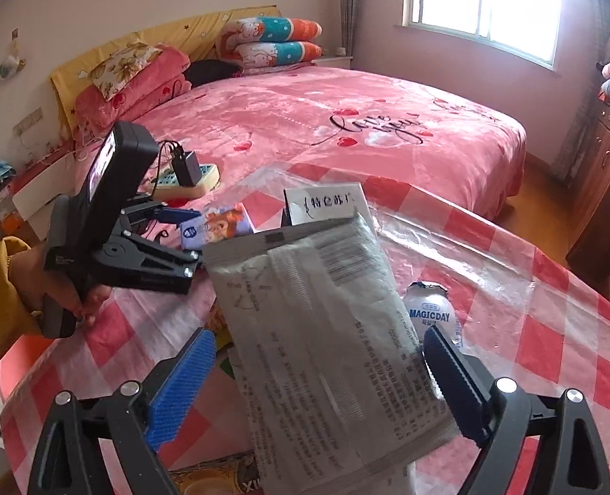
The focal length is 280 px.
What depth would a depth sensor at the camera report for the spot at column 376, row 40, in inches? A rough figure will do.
About 82 inches.
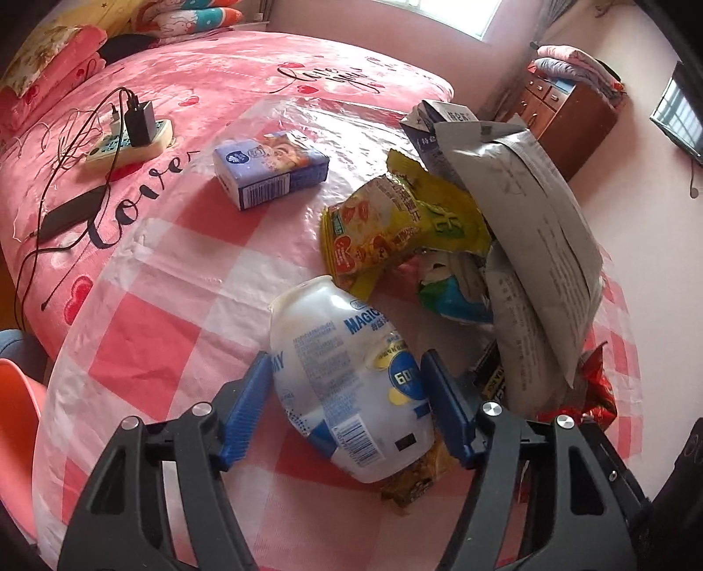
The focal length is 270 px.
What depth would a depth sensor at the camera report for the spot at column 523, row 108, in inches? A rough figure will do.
About 49 inches.
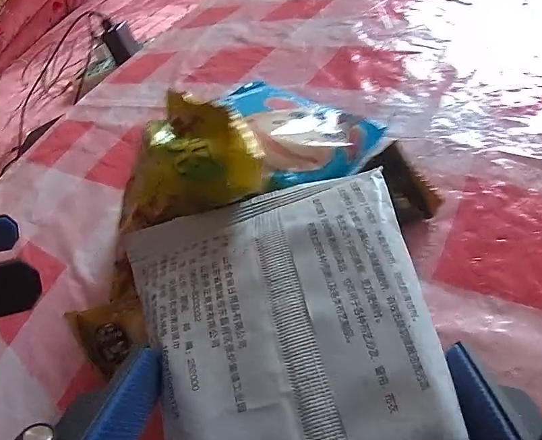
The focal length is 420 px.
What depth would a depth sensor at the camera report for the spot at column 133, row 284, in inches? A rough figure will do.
About 6 inches.
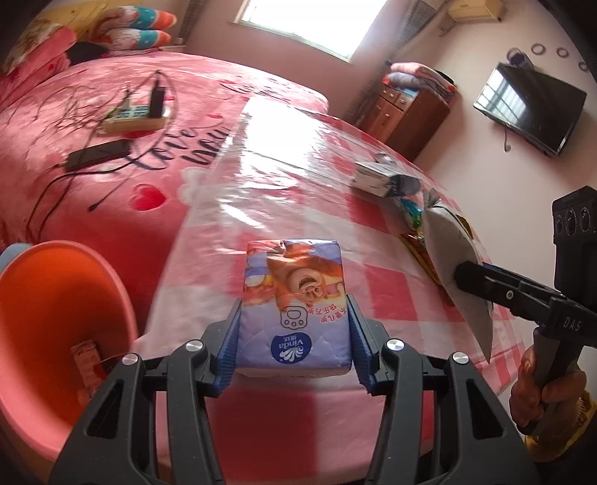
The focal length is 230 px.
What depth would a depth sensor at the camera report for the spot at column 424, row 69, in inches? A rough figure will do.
About 42 inches.
